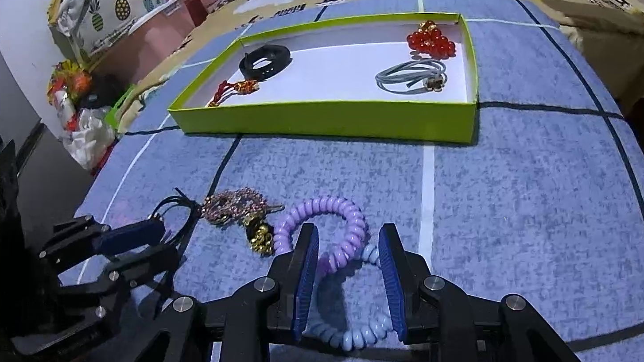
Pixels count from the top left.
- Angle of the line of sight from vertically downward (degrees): 40
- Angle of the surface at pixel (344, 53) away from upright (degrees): 89
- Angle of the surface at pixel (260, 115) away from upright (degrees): 2
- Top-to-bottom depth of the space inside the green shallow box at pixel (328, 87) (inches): 1.2
